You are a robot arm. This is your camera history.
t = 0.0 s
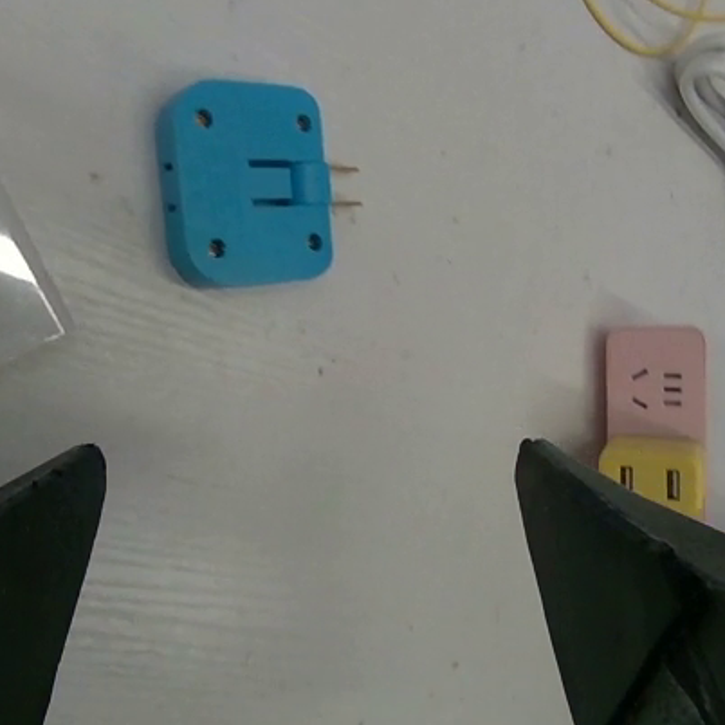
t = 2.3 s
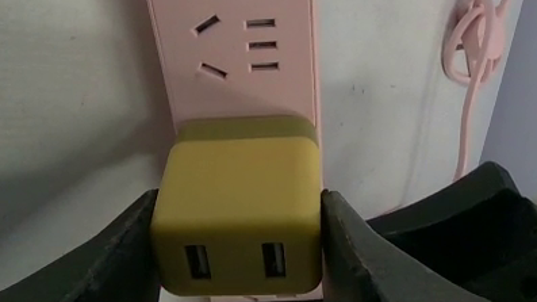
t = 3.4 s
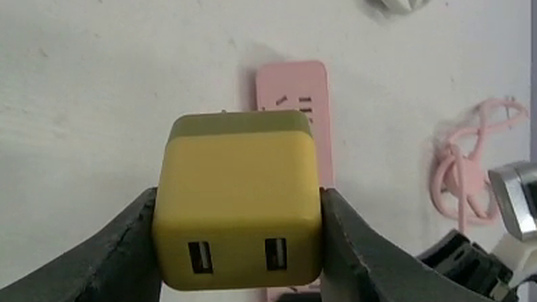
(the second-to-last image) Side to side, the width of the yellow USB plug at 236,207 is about 1.5 inches.
